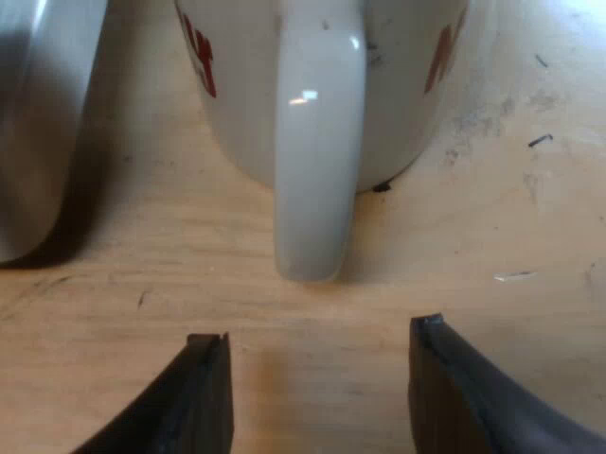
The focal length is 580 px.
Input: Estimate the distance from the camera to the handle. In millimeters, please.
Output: 111 millimeters
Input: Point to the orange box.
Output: not in frame
